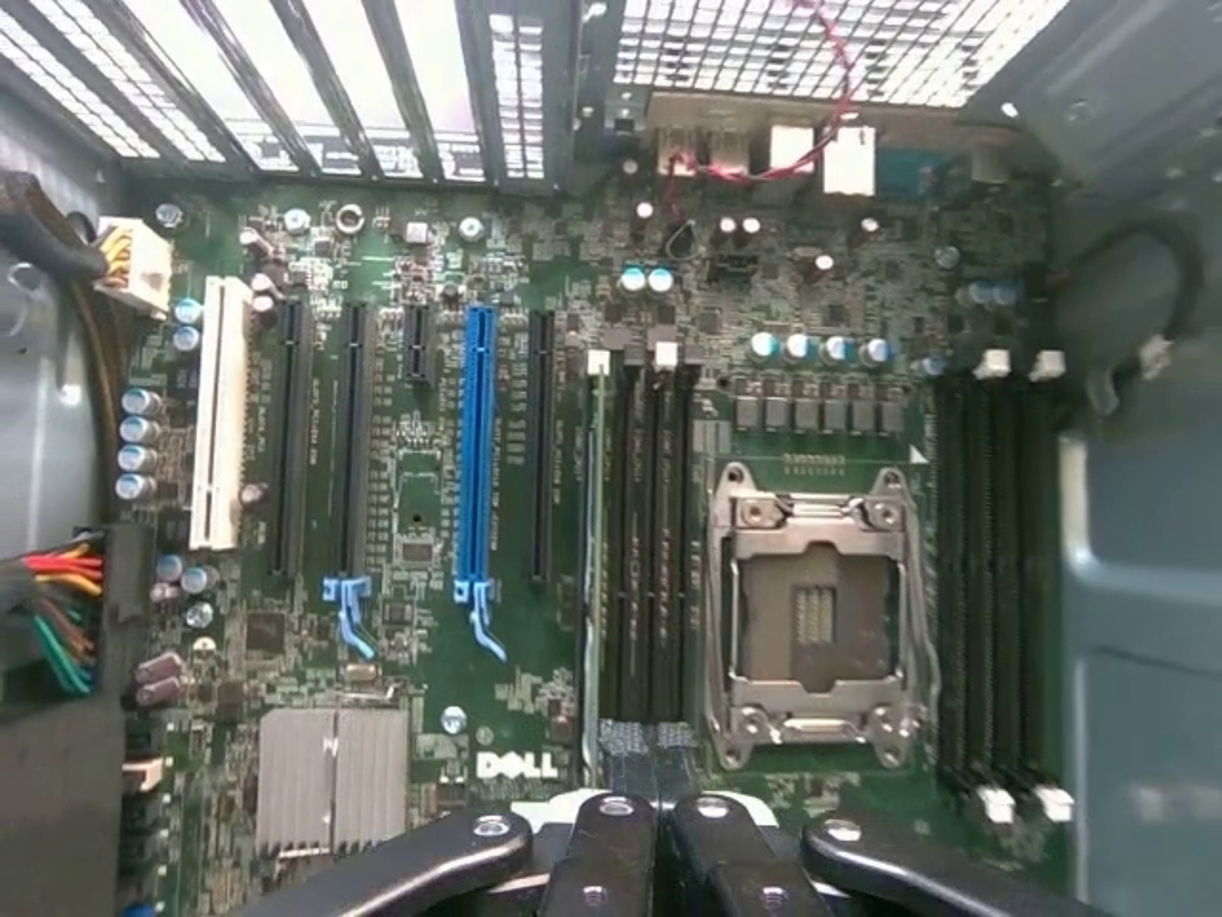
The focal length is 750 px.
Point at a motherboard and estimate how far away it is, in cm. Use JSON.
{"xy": [531, 495], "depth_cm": 24.9}
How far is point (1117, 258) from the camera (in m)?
0.241
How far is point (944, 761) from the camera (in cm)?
25.3
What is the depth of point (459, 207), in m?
0.258
